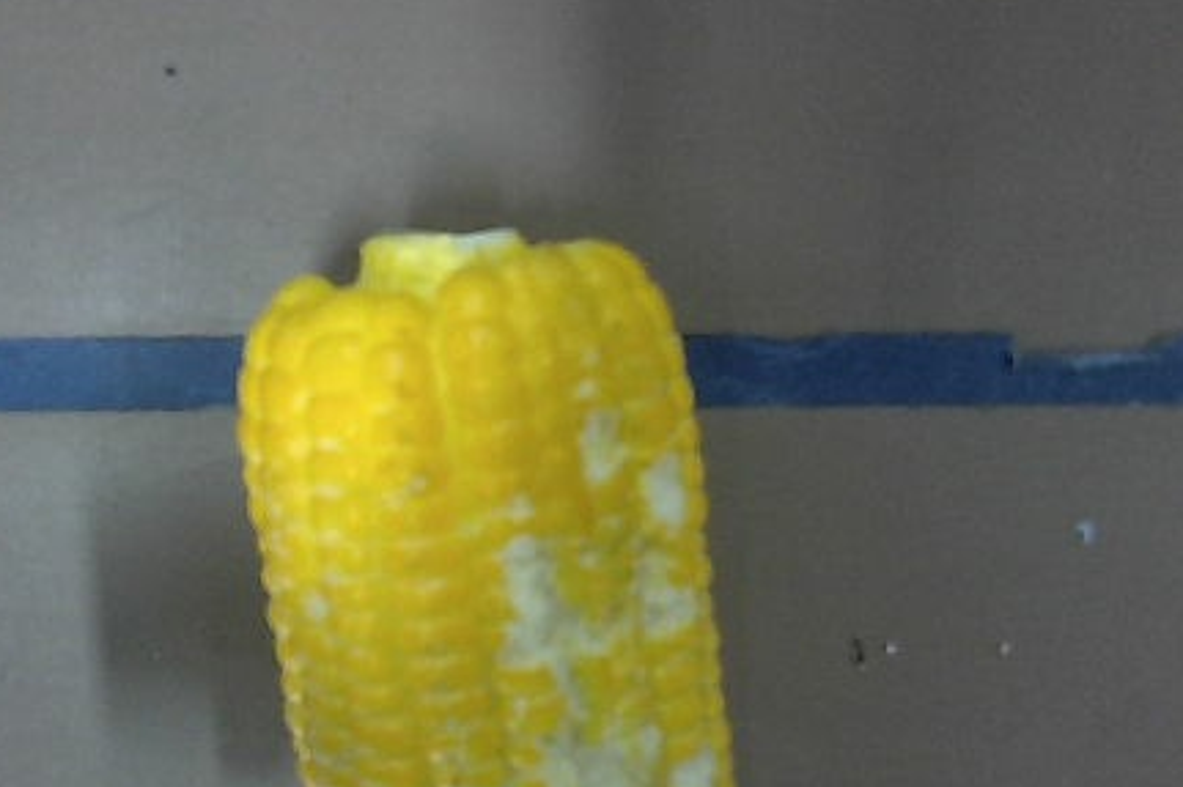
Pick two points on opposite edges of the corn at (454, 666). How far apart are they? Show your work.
Real size ≈ 4.9 cm
Opposite edges: (284, 684), (718, 640)
Size in pixels = √((718 − 284)² + (684 − 640)²) = 436 px
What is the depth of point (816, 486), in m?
0.172
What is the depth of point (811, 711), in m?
0.177
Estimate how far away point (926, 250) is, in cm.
16.6
